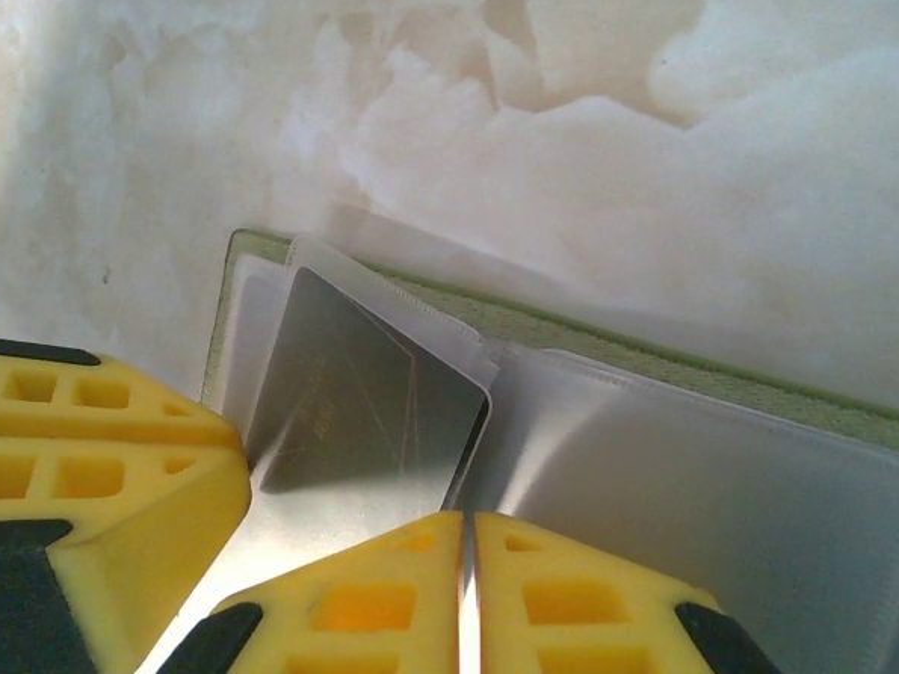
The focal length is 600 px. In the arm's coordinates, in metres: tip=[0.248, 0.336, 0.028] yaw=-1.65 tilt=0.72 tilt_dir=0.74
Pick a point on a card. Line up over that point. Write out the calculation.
Card: at (369, 404)
Where the gripper would land: (513, 517)
Offset right in the image: about -0.033 m
Offset up in the image: about 0.017 m
Image right, in the arm's axes = (cos(yaw), sin(yaw)) = (cos(-1.65), sin(-1.65)) = (-0.079, -0.997)
Image up, in the arm's axes = (-sin(yaw), cos(yaw)) = (0.997, -0.079)
Move = offset right * image right + offset up * image up = -0.033 * (-0.079, -0.997) + 0.017 * (0.997, -0.079) = (0.020, 0.032) m
Goal = tip + move = (0.248, 0.336) + (0.020, 0.032) = (0.268, 0.368) m
Distance to move = sqrt(0.020^2 + 0.032^2) = 0.038 m
Lined up to begin with (within 0.02 m)? 0.038 >= 0.02, so no
